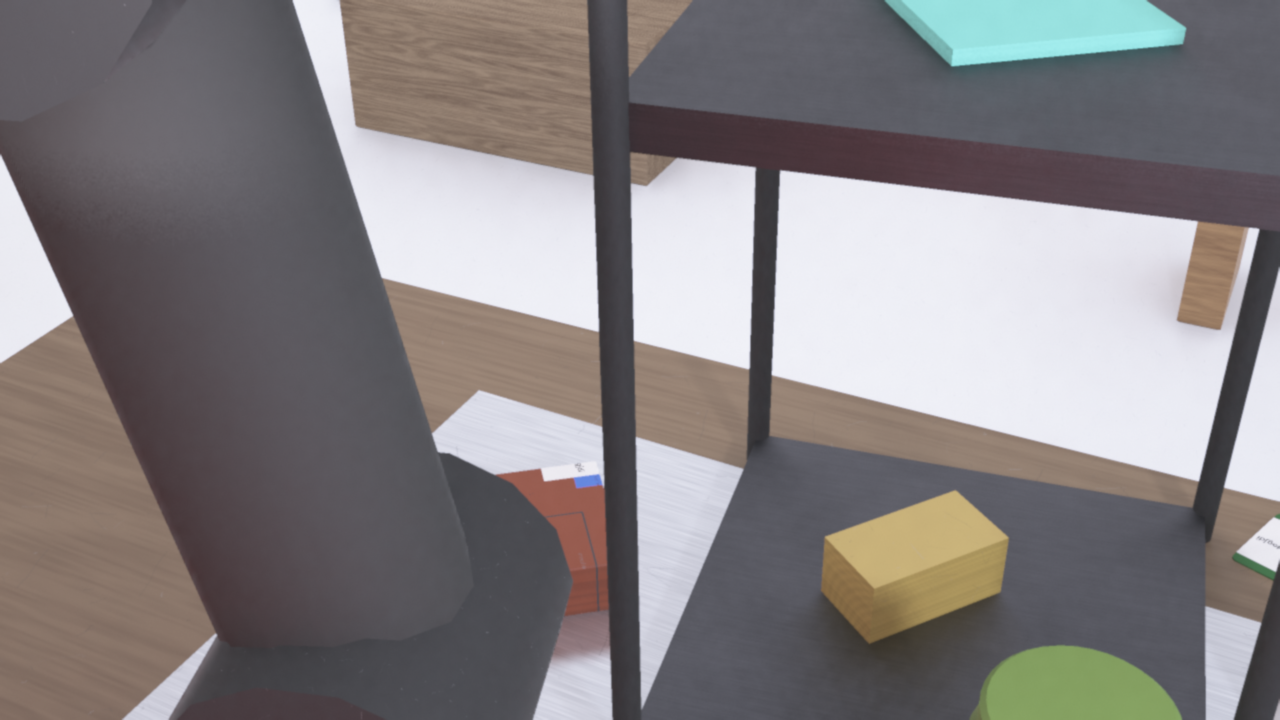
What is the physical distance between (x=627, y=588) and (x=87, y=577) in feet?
1.11

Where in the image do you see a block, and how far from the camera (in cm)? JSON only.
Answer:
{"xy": [913, 565], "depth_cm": 69.3}

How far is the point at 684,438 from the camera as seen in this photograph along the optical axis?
0.87 meters

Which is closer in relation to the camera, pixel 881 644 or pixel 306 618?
pixel 306 618

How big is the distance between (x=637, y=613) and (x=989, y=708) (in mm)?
162

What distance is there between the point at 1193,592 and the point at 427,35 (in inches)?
84.81

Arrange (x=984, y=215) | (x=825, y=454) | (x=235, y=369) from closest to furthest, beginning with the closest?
1. (x=235, y=369)
2. (x=825, y=454)
3. (x=984, y=215)

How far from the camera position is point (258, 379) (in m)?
0.38

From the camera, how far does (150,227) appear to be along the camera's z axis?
352mm

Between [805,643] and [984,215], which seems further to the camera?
[984,215]

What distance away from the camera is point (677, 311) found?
7.398 ft

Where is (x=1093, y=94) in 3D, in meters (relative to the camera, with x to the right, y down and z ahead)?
(0.148, -0.087, 0.484)

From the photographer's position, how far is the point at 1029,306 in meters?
2.25

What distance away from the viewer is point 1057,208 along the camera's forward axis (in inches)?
99.24

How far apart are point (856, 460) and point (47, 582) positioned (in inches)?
17.11

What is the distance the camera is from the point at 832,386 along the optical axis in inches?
81.82

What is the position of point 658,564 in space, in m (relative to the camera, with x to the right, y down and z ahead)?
(0.010, 0.107, 0.775)

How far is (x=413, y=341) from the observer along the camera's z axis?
3.161ft
